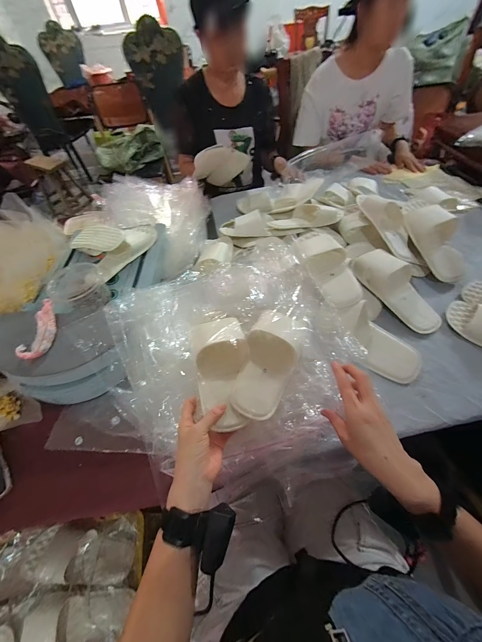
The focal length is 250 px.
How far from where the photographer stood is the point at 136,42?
1.572 meters

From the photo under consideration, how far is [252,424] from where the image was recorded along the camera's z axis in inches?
17.78

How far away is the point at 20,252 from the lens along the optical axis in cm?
57.0

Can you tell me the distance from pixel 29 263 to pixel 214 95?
0.841 meters

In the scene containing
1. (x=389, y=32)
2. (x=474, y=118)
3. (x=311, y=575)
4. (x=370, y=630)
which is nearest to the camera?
(x=370, y=630)

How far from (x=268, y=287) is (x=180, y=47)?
2030 mm

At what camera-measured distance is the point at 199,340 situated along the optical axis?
503 mm

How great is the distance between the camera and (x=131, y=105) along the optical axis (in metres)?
1.744

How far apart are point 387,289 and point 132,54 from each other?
87.32 inches

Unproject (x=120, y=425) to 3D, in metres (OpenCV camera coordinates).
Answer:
(-0.241, 0.208, 0.494)

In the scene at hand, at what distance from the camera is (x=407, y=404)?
47.5 cm

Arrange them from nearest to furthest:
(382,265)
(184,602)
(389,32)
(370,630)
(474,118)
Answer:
1. (370,630)
2. (184,602)
3. (382,265)
4. (389,32)
5. (474,118)

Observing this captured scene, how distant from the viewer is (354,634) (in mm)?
218

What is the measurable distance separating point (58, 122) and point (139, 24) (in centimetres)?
90.8

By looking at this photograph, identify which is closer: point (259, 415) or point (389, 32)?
point (259, 415)

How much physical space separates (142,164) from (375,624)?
2.010 metres

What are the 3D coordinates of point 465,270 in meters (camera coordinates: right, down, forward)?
(0.553, -0.125, 0.611)

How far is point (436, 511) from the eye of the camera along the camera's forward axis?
30.3cm

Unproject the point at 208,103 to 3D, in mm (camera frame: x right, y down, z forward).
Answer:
(-118, -798, 910)

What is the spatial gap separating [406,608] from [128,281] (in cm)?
70.3

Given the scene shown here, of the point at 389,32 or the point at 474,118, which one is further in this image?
the point at 474,118

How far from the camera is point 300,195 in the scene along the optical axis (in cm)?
76.3

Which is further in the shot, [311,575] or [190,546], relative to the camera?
[311,575]
